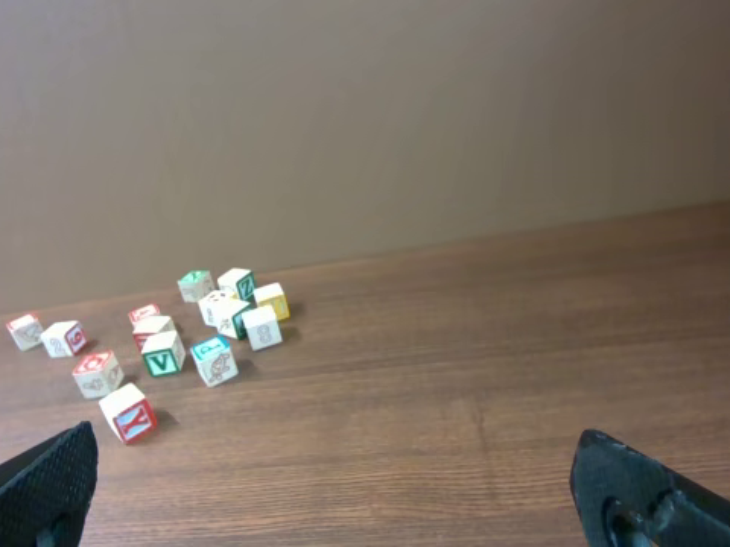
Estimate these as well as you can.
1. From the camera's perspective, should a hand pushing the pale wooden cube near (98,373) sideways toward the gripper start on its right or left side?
left
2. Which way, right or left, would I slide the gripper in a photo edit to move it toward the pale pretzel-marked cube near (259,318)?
left
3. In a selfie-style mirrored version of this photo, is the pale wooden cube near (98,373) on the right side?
yes
